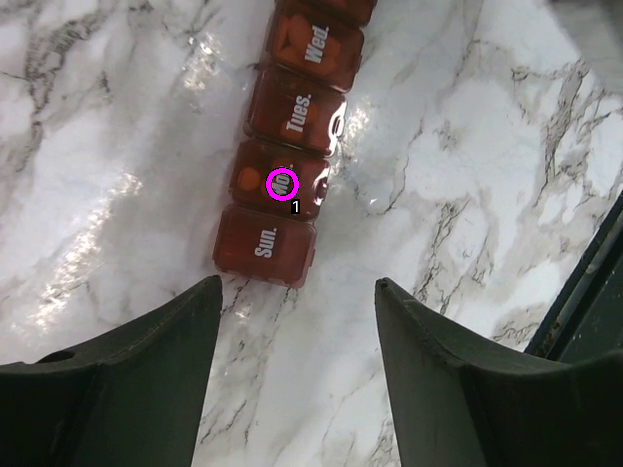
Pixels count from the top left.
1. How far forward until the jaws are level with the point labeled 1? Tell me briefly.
37 mm from the fingertips.
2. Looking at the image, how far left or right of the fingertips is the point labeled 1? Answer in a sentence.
My estimate is 7 mm to the left.
